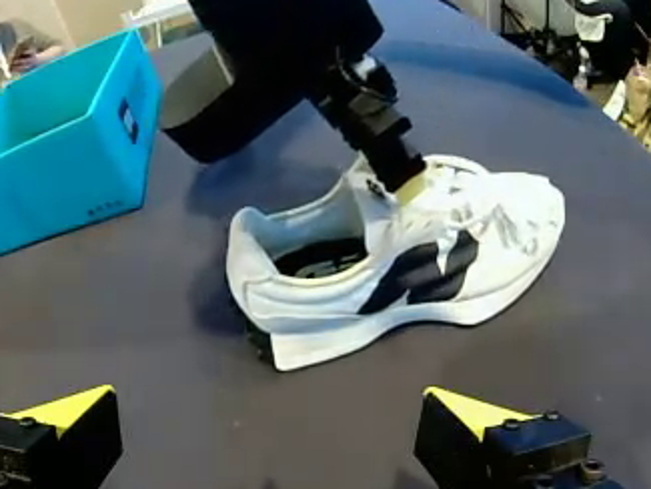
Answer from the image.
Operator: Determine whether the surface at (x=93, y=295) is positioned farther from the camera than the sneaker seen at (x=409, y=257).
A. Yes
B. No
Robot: A
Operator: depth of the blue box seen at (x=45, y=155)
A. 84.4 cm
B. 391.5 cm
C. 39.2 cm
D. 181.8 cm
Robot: C
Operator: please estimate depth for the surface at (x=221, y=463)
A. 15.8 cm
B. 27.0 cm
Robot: B
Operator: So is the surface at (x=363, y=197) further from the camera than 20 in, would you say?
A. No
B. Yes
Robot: A
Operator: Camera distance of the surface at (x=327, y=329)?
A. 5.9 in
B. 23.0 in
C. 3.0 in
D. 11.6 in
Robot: D
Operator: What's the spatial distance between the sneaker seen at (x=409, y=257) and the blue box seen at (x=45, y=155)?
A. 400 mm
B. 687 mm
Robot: A
